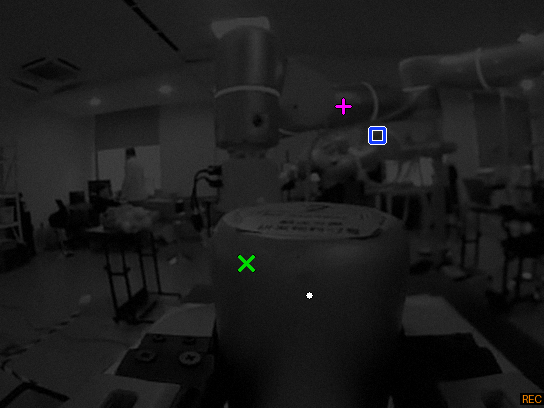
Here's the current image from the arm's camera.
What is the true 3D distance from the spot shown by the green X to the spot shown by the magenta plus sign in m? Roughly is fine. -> 0.58m
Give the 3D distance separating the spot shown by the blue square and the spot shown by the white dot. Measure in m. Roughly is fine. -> 1.56m
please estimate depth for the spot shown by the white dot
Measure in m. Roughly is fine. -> 0.07m
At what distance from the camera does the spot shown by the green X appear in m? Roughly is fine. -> 0.07m
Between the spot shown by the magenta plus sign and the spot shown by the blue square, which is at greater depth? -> The spot shown by the blue square
